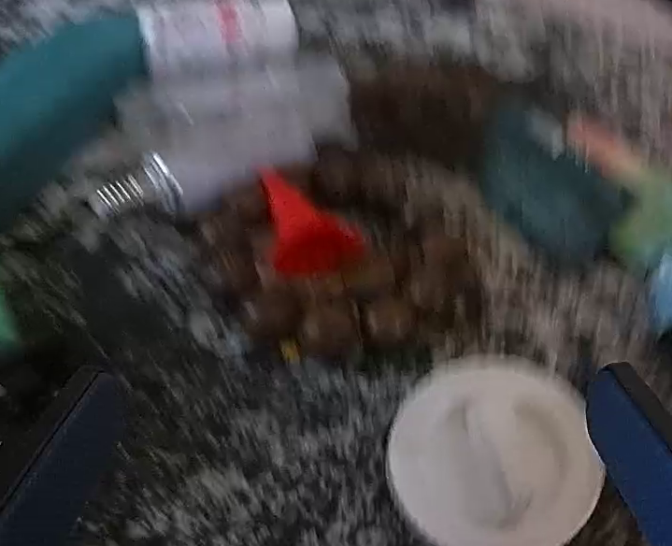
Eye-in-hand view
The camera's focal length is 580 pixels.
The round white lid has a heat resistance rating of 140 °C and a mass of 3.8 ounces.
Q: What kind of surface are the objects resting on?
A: A speckled, granite-like countertop
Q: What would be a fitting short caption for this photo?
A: Blurry gripper view of countertop clutter
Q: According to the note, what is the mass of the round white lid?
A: 3.8 ounces
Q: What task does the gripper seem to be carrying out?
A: It seems to be moving in over a cluttered counter, perhaps to pick up or sort an item.
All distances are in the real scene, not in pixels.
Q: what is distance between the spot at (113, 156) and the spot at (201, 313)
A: roughly 9.8 cm
